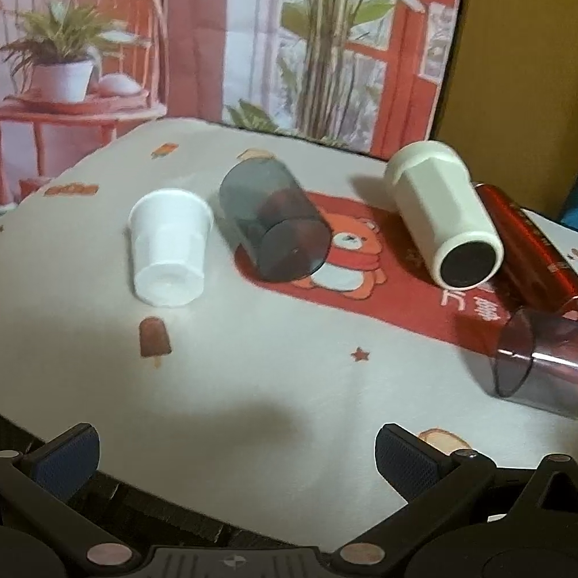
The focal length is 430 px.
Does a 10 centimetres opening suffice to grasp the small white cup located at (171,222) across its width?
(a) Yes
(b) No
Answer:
a
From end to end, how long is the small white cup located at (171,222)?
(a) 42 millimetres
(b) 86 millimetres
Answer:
b
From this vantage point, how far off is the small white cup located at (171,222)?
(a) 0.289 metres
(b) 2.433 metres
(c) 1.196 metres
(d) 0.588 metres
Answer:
a
